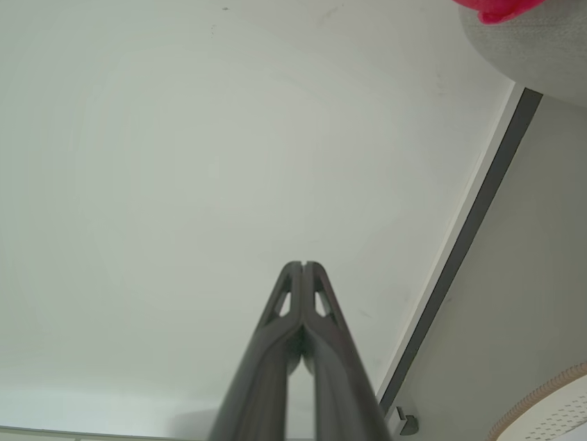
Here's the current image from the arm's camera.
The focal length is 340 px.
Q1. Report the depth value at pixel (56, 192).
A1. Roughly 68 centimeters.

Q2. What's the 3D distance pixel (290, 174) to pixel (499, 83)?
A2. About 42 centimeters, straight-line.

Q3. Depth estimate for pixel (46, 386), please.
A3. I'd estimate 93 centimeters.

Q4. Is pixel (499, 83) more remote from the camera than pixel (139, 318)? Return a boolean.
A4. False

Q5. From the camera, how far is pixel (433, 329)?
A5. 88 centimeters or so.

